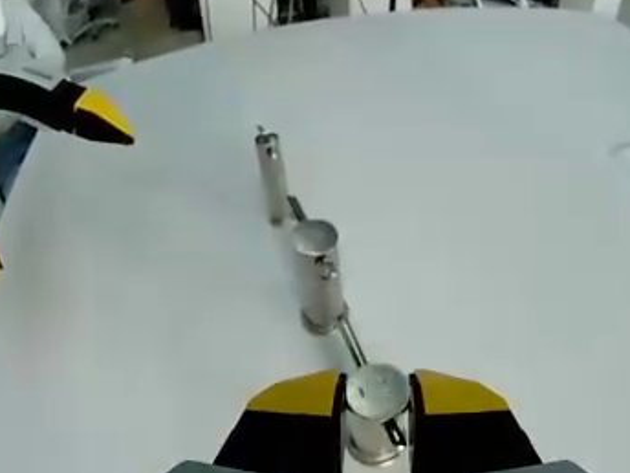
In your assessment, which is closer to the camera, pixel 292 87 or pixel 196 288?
pixel 196 288

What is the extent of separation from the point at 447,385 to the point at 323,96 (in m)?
0.32

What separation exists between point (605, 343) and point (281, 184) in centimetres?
21.3

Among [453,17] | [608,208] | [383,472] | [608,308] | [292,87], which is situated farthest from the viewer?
[453,17]

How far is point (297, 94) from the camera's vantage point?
0.37 metres

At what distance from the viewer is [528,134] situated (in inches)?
11.90

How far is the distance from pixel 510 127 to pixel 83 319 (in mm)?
373

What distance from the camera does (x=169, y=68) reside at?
0.46m

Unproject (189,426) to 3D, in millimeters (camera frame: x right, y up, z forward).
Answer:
(-63, -94, 168)

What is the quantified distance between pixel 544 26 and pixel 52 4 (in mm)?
4046

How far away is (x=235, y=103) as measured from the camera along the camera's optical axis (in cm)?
36.8

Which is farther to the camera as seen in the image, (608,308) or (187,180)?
(187,180)

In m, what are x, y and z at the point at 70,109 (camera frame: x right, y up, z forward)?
(-0.158, 0.075, 0.200)

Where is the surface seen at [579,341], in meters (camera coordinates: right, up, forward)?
(0.143, -0.063, 0.173)

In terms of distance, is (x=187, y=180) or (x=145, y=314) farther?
(x=187, y=180)

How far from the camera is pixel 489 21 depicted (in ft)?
1.76

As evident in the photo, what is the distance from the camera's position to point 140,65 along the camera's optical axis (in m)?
0.48

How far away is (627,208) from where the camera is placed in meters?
0.23

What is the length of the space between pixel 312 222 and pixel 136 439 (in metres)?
0.14

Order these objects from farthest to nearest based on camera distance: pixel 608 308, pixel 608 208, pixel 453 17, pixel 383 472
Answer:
1. pixel 453 17
2. pixel 608 208
3. pixel 608 308
4. pixel 383 472

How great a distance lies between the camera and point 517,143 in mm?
294

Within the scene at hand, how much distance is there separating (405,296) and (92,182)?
276 millimetres

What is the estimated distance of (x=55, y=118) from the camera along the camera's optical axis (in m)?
0.20
